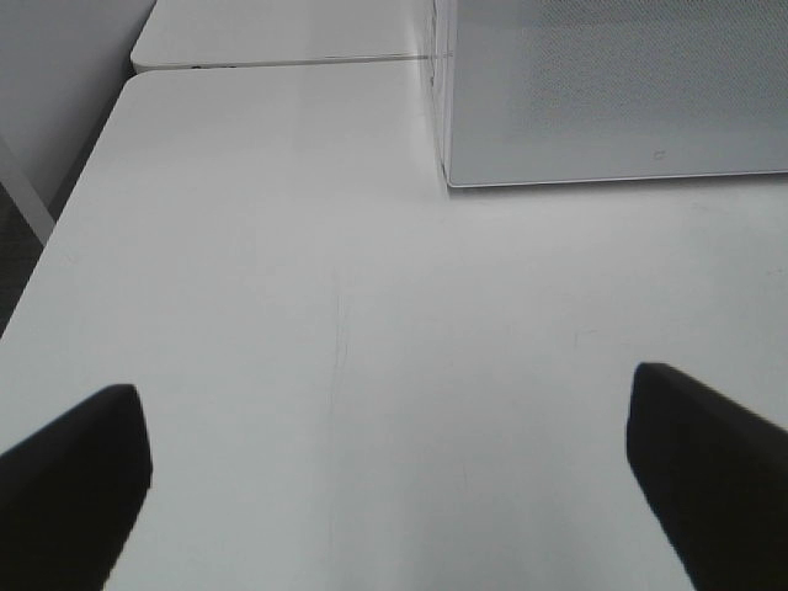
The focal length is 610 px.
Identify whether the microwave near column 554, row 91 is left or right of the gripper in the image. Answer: right
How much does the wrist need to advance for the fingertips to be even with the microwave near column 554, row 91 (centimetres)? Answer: 37.3
